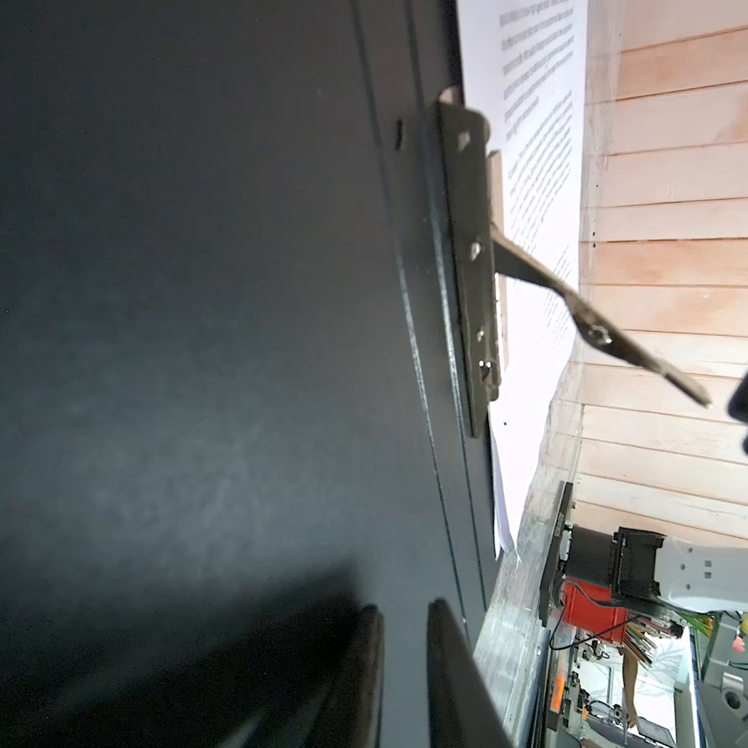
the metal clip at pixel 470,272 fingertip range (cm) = 7.9
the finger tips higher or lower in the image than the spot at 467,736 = higher
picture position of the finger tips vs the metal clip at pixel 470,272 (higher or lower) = lower
